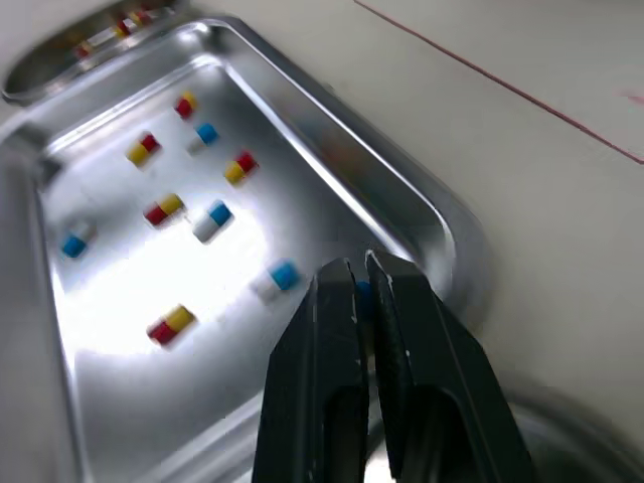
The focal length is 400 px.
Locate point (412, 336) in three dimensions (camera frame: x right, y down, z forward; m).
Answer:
(0.015, 0.016, 0.066)

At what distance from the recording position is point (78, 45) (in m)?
0.378

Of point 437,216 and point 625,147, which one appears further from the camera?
point 625,147

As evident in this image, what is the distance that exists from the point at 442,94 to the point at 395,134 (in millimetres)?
40

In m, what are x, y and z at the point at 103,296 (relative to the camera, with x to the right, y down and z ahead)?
(-0.114, 0.028, 0.202)

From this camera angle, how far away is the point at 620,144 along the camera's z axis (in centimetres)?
17.3

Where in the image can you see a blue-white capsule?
(358, 289)

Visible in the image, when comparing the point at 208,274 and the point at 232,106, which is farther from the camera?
the point at 232,106

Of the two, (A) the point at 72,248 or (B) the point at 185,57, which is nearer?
(A) the point at 72,248

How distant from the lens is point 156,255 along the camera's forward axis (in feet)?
0.686

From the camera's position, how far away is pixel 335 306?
0.072m

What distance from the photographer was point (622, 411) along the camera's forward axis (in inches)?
4.55

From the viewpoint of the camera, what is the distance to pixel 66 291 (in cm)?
21.0

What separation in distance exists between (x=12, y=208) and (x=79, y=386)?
141 millimetres

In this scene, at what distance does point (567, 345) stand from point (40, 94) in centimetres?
38.2

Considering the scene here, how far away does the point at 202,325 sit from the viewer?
178mm

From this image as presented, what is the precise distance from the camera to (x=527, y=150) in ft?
0.600

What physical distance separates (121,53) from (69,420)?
0.264 meters
